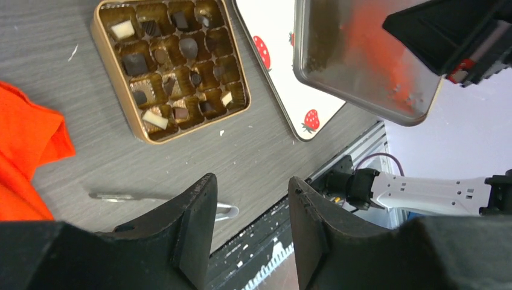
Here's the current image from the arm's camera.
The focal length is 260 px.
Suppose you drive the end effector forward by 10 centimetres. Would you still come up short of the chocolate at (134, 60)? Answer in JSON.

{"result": true}

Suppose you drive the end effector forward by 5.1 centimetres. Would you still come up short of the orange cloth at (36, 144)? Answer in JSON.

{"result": true}

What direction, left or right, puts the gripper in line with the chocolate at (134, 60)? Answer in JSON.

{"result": "left"}

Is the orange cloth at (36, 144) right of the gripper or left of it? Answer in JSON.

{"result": "left"}

